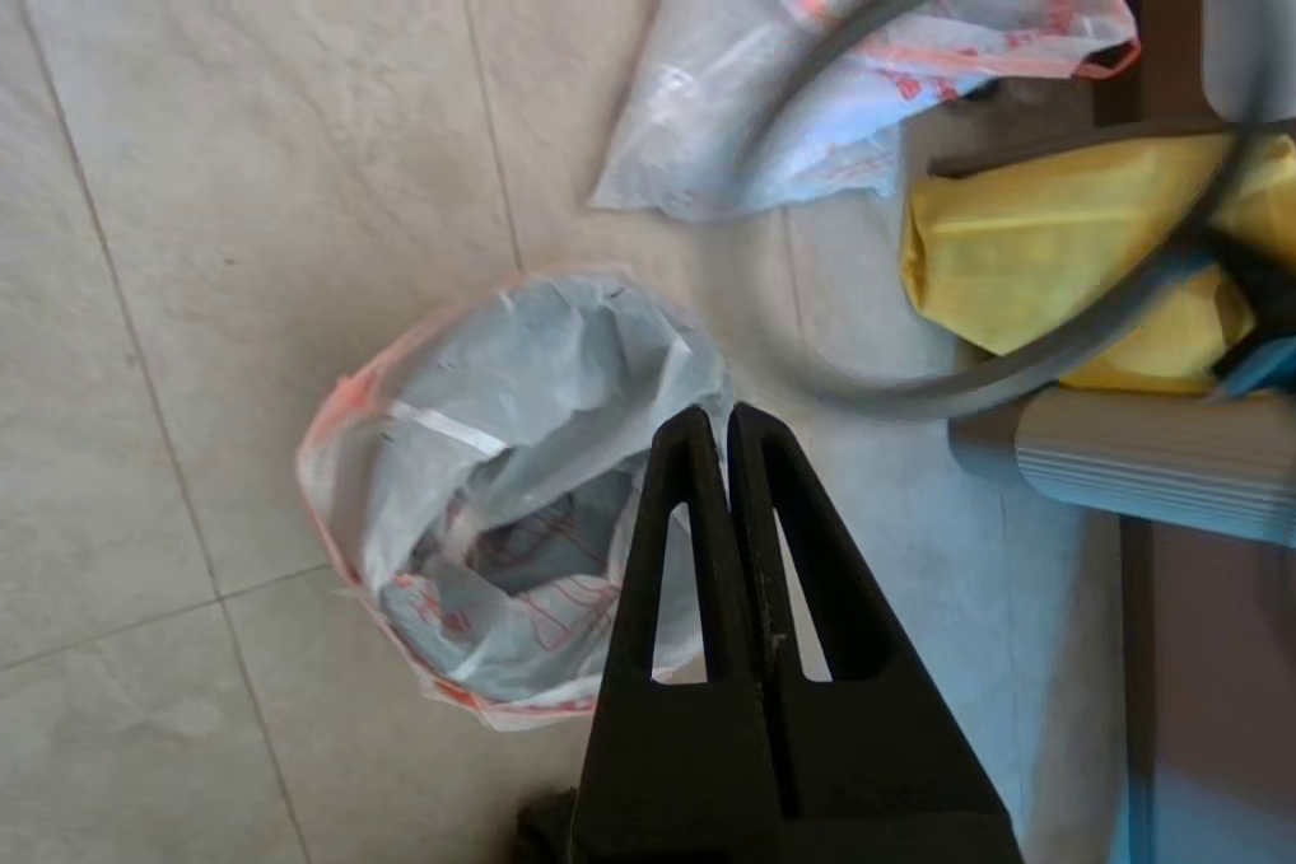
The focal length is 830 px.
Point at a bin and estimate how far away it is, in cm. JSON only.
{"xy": [531, 514], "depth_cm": 60.8}
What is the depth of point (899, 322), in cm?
95.3
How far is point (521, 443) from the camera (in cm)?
45.7
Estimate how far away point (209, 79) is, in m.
0.604
